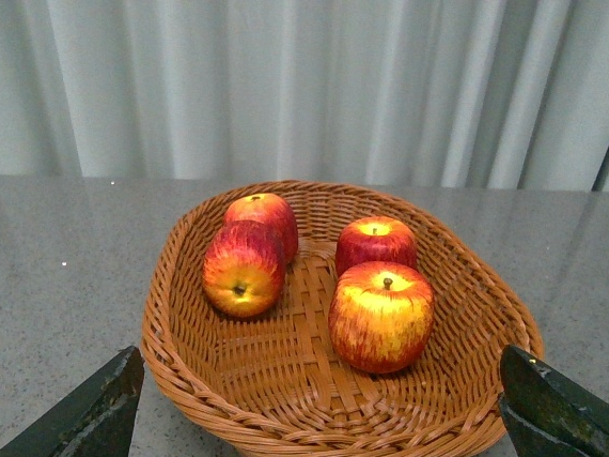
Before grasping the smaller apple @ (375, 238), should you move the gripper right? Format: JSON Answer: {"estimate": true}
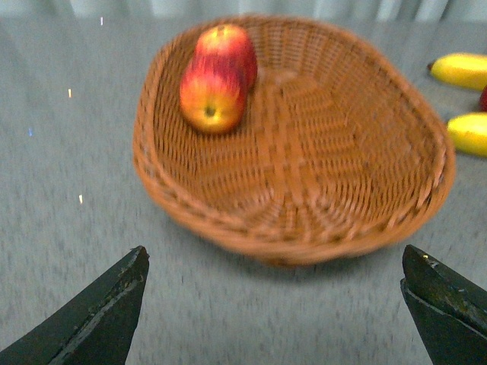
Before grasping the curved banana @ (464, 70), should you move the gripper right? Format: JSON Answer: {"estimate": true}
